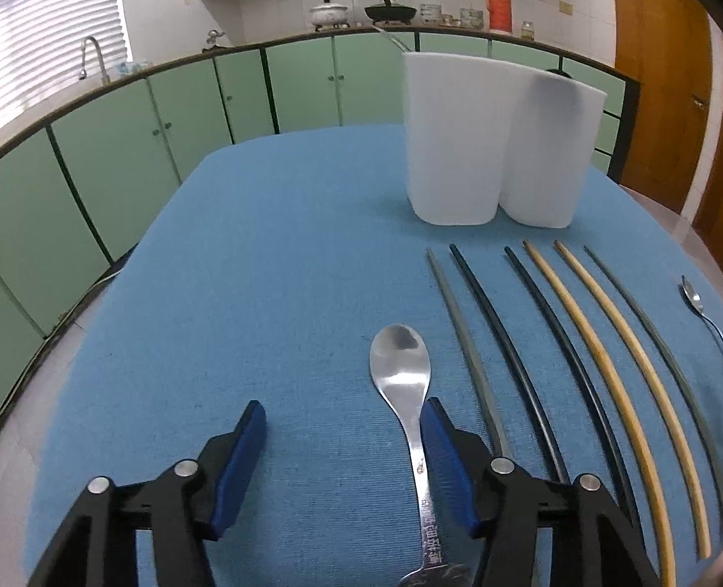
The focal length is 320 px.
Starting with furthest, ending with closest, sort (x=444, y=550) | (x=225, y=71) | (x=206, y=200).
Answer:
1. (x=225, y=71)
2. (x=206, y=200)
3. (x=444, y=550)

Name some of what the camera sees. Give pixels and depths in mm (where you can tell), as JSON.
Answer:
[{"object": "white two-compartment utensil holder", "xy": [493, 140], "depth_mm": 176}, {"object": "blue table", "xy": [265, 291], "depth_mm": 178}, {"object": "steel spoon", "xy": [406, 384], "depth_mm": 129}, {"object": "small spoon", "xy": [698, 307]}]

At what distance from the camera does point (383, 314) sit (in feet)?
0.53

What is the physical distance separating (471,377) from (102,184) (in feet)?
4.55

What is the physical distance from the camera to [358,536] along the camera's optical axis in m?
0.09

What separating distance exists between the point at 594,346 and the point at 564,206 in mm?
127

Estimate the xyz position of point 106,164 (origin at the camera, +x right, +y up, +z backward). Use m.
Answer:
(-0.980, 0.543, -0.872)

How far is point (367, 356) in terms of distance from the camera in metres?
0.14

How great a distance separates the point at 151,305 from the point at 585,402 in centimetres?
25.5

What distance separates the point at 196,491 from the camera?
59 mm

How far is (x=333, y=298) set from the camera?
0.17 metres

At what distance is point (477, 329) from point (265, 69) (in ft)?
6.88

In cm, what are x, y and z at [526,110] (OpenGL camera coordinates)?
(10.8, 12.3, -16.4)

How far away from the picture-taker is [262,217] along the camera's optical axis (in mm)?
241

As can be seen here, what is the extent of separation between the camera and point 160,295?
0.18m

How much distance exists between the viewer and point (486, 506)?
0.193 ft

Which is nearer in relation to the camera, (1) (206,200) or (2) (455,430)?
(2) (455,430)

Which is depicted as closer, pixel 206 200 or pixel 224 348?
pixel 224 348
